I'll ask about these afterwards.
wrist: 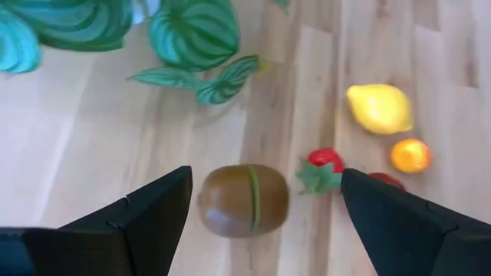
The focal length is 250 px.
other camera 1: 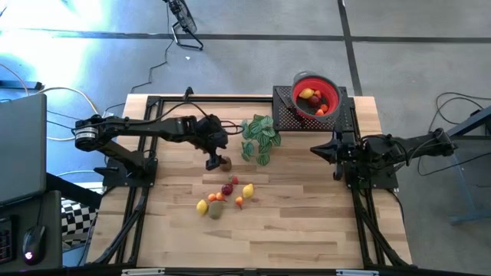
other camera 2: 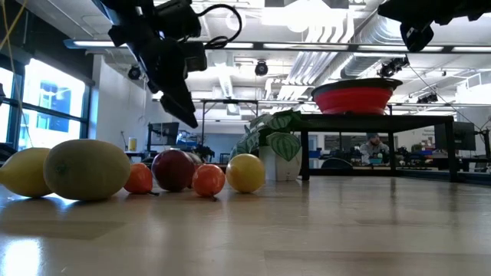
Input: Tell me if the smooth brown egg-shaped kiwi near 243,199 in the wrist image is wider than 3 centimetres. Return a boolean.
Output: true
